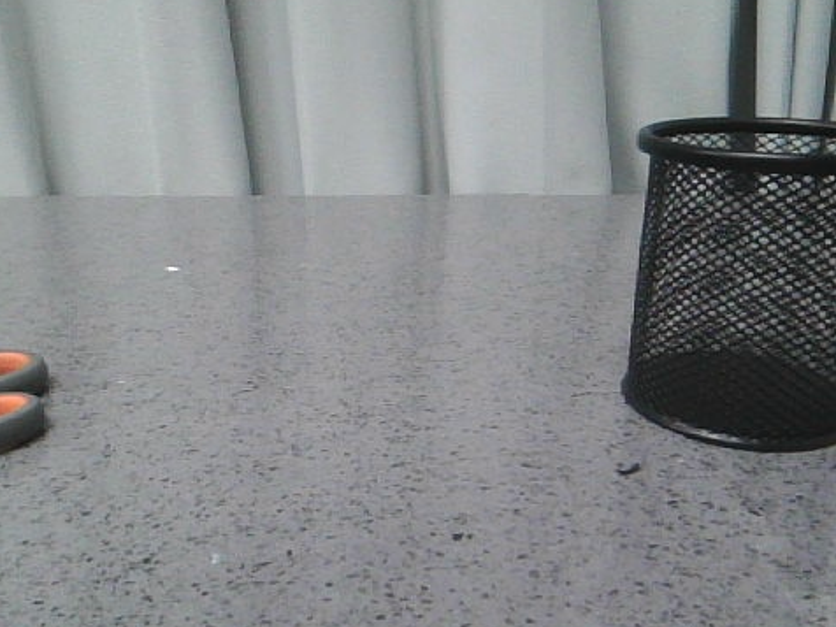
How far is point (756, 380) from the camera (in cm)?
27.9
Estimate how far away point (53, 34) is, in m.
0.675
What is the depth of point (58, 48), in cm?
67.9
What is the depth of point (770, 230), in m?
0.262
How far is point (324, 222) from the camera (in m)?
0.680
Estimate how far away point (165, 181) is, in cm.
67.1
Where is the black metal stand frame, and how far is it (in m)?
(742, 81), 0.765 m
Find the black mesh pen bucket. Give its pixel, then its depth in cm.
(764, 245), 26.3 cm
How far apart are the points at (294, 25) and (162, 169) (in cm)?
14.8
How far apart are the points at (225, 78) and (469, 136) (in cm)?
18.8
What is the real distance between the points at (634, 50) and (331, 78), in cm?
24.3
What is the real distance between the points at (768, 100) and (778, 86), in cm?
1.2
